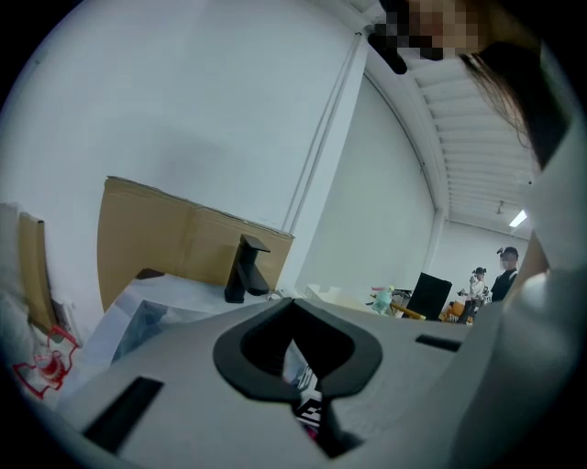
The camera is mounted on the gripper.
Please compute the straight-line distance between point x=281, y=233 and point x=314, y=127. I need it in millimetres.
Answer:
Roughly 441 mm in a straight line.
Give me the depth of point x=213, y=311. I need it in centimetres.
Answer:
The depth is 25 cm.
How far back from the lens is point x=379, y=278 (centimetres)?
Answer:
It's roughly 138 cm from the lens.
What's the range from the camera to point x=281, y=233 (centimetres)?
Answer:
It's 45 cm away.
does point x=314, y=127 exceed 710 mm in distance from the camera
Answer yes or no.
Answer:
No.
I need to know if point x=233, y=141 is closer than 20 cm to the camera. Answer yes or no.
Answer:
No.
